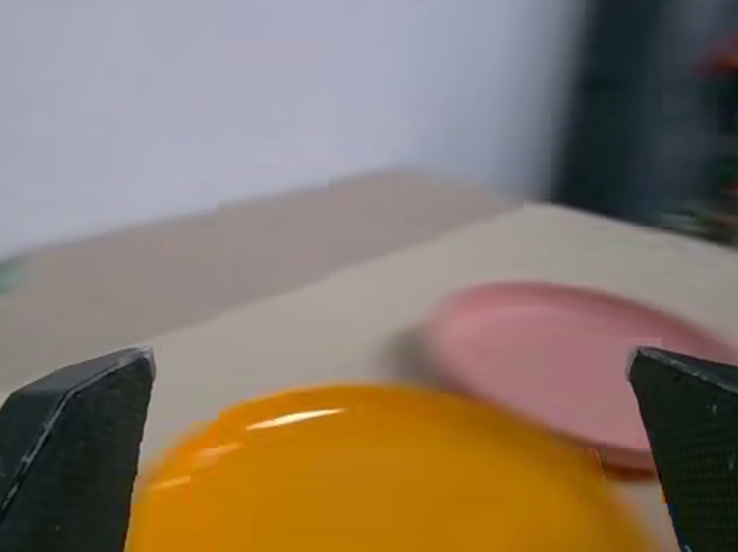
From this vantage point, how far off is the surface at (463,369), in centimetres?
39.5

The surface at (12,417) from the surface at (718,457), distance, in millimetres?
79

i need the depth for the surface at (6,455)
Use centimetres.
6.2

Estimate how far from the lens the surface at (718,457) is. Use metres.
0.080

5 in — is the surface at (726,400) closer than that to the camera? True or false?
True.

